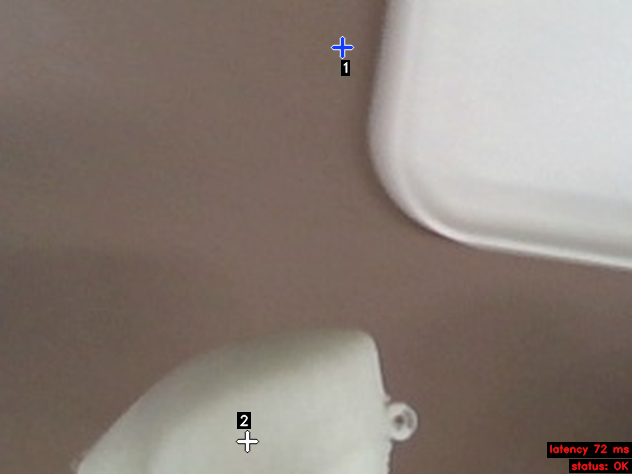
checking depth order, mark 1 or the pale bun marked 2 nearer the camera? The pale bun marked 2.
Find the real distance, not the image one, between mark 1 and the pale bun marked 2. Approximately 0.172 meters.
